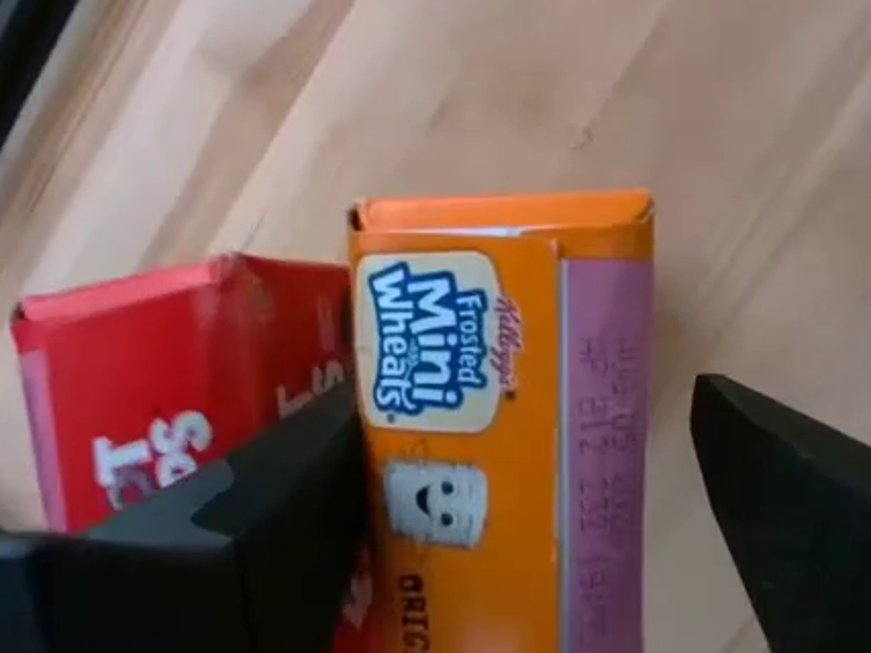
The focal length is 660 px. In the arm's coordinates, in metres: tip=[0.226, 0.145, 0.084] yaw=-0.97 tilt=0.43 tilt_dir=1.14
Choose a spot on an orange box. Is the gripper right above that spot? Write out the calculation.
Orange box: pixel (502, 294)
Going straight down, the gripper lands at: (547, 406)
Gap right in the picture: about 0.000 m
Gap up in the picture: about 0.018 m
Picture right, in the arm's axes = (cos(yaw), sin(yaw)) = (cos(-0.97), sin(-0.97)) = (0.565, -0.825)
Picture up, in the arm's axes = (-sin(yaw), cos(yaw)) = (0.825, 0.565)
Move = gap right * picture right + gap up * picture up = 0.000 * (0.565, -0.825) + 0.018 * (0.825, 0.565) = (0.015, 0.010) m
Goal = tip + move = (0.226, 0.145) + (0.015, 0.010) = (0.241, 0.155) m
Distance to move = sqrt(0.015^2 + 0.010^2) = 0.018 m
Lined up (within 0.02 m)? 0.018 < 0.02, so yes
